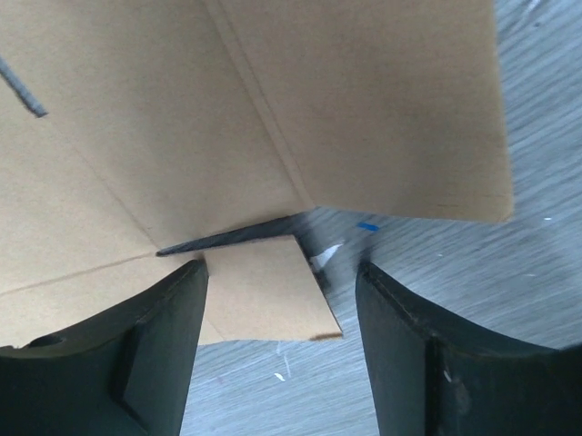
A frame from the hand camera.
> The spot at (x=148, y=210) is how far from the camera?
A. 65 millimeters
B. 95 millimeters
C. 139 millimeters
C
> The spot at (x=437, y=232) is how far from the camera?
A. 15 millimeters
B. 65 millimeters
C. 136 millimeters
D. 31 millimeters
C
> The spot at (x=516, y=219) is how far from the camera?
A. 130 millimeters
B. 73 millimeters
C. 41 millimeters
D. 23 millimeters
A
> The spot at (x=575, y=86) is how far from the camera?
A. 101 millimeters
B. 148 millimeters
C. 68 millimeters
A
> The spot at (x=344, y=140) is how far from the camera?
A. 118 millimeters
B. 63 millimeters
A
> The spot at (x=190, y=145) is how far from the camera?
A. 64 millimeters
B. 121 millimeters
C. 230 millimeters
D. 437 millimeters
B
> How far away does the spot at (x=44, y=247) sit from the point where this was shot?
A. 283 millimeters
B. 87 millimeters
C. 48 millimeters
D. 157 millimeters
D
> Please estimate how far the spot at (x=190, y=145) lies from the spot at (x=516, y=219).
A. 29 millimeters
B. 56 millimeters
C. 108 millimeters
C
